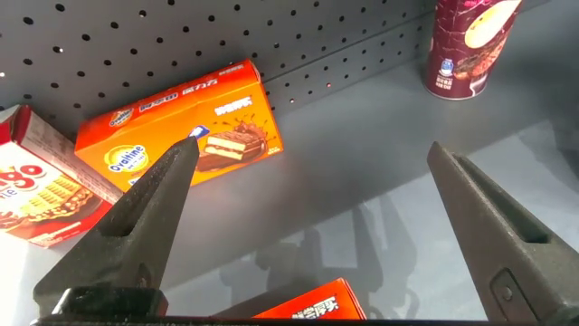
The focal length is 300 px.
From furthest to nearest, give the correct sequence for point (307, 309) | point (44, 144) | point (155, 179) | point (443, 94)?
point (443, 94), point (44, 144), point (307, 309), point (155, 179)

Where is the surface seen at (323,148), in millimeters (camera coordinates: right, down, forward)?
(40, -24, 342)

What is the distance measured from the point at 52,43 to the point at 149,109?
85 mm

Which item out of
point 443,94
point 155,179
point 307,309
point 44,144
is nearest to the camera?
point 155,179

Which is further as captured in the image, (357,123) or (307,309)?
(357,123)

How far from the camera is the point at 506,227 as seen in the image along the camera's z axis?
81mm

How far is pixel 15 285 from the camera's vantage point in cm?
31.3

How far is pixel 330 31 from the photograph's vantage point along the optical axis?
0.324m

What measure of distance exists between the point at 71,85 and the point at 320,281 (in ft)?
0.914

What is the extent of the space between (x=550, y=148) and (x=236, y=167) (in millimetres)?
323

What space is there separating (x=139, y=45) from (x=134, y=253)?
246 millimetres

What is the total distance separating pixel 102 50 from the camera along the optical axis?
0.836ft

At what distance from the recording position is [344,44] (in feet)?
1.122

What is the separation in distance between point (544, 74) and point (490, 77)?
0.058 metres

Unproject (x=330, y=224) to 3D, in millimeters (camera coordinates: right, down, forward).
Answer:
(40, 53, 287)

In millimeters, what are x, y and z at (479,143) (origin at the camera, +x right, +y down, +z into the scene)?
(198, -26, 309)

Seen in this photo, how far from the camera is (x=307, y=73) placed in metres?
0.352

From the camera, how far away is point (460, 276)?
0.240m

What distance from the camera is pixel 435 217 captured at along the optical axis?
272 millimetres

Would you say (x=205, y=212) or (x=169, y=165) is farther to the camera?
(x=205, y=212)

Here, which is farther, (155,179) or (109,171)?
(109,171)

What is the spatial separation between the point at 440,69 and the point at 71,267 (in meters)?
0.355

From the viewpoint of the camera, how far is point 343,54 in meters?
0.350
